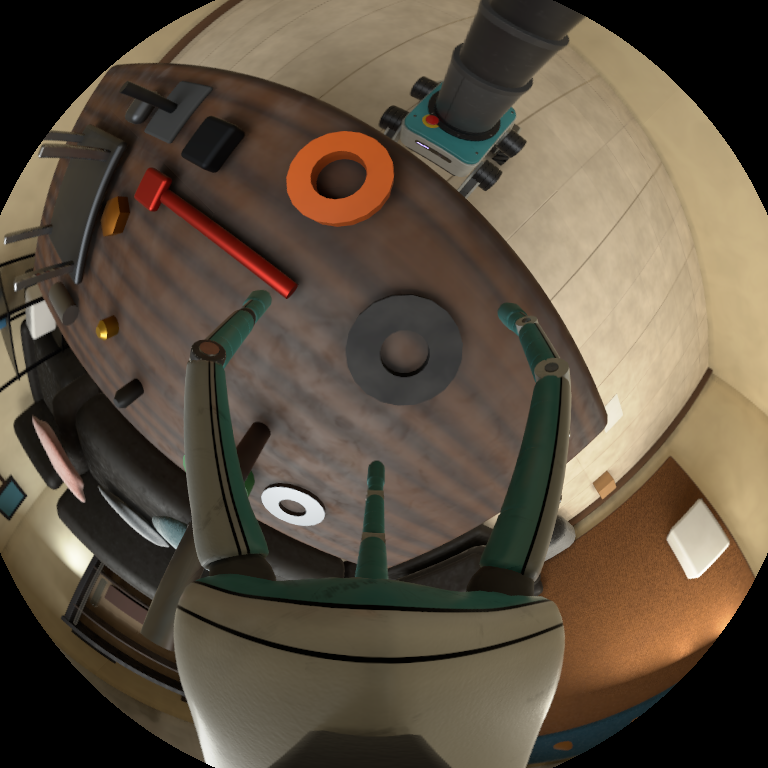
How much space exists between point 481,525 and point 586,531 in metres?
1.328

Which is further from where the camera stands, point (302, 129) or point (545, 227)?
point (545, 227)

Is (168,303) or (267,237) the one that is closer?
(267,237)

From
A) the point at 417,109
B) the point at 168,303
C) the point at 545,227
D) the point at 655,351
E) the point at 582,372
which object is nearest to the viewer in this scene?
the point at 168,303

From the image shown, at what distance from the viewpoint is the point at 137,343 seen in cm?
21.8

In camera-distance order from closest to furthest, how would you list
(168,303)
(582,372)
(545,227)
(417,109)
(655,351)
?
1. (168,303)
2. (582,372)
3. (417,109)
4. (545,227)
5. (655,351)

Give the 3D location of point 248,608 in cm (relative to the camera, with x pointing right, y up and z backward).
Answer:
(-1.7, -2.9, -2.0)

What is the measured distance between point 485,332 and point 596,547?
2.678 metres

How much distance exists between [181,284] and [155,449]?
158.4cm

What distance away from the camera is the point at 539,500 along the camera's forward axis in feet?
0.150

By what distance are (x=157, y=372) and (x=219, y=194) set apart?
232 mm

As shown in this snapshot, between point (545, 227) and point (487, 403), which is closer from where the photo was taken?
point (487, 403)

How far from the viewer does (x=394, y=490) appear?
0.313 metres

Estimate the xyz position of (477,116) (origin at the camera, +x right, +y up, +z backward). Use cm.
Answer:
(20.4, 58.3, -29.9)

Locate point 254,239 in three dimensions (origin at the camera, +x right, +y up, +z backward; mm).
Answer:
(-115, 128, -178)

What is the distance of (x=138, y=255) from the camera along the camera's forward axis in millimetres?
168

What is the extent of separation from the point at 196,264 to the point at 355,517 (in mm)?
387

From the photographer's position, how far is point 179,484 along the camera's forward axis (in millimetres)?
1070

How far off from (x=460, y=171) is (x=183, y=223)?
2.202 ft

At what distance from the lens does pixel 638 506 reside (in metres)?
1.247

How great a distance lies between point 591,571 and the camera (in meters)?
1.254

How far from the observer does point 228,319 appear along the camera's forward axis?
10.0cm

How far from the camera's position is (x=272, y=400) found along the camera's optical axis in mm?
252
